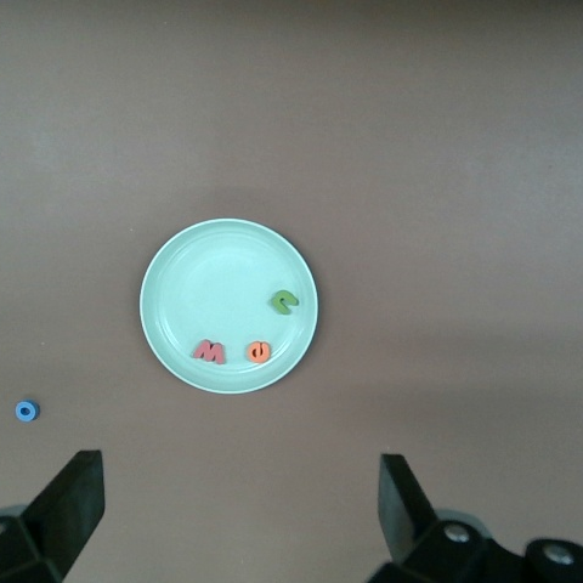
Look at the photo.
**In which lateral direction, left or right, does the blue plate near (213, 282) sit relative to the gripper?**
left

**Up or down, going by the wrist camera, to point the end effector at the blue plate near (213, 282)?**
up

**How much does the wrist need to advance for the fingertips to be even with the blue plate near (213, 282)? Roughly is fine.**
~381 millimetres

